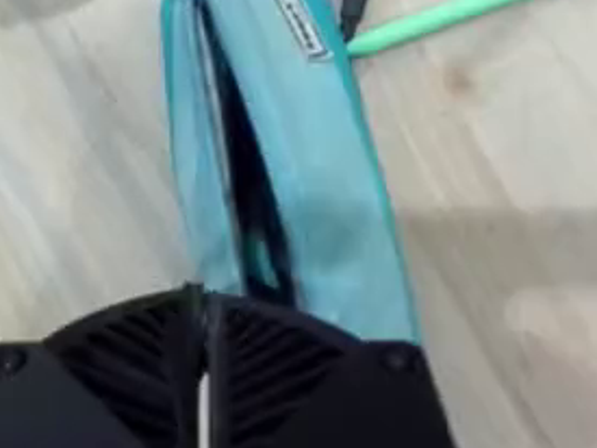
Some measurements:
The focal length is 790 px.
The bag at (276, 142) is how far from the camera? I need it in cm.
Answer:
29.3 cm.
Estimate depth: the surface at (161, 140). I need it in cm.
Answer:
38.9 cm.
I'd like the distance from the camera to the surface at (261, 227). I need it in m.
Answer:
0.354 m.
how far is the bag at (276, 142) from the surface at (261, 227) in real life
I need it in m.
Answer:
0.070 m.
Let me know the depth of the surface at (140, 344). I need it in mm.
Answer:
171 mm.
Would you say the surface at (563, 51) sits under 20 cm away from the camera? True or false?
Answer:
False.
